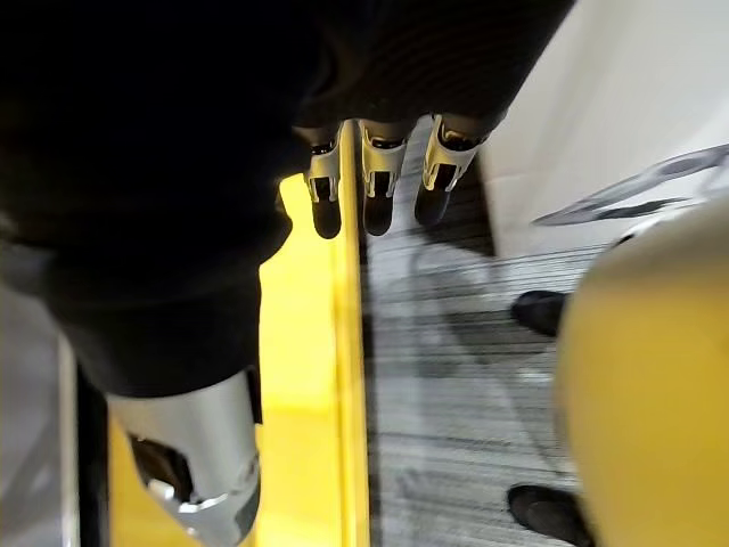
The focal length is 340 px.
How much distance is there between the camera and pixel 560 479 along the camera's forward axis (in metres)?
0.47

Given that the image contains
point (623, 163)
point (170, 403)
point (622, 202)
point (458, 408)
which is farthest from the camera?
point (458, 408)

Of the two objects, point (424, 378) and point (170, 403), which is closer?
point (170, 403)

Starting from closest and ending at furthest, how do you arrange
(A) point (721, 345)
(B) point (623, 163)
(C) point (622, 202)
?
(A) point (721, 345) → (B) point (623, 163) → (C) point (622, 202)

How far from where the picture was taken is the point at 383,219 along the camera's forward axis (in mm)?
161

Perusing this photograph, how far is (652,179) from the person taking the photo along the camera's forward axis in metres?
0.25

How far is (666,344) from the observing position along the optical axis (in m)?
0.11

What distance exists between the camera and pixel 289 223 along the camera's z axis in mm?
64

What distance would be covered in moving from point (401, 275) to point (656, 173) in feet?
1.21

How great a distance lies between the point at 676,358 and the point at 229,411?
0.13 metres

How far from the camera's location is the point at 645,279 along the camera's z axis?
0.12m

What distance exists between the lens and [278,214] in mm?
59

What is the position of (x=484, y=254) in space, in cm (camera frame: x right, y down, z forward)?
(19.8, -5.2, 52.2)

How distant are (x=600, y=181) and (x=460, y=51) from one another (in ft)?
0.82

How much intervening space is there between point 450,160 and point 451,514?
58.5 centimetres

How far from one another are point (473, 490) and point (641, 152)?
0.50m

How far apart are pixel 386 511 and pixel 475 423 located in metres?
0.22

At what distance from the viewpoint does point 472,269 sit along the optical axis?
0.53 metres

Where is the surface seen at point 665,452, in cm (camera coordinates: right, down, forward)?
(10.0, 5.3, 10.9)

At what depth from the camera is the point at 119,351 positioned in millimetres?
55

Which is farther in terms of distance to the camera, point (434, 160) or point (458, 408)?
point (458, 408)

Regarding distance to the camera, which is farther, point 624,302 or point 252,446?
point 624,302

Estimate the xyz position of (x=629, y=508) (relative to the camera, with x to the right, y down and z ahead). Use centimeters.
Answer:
(9.8, 7.8, 12.1)
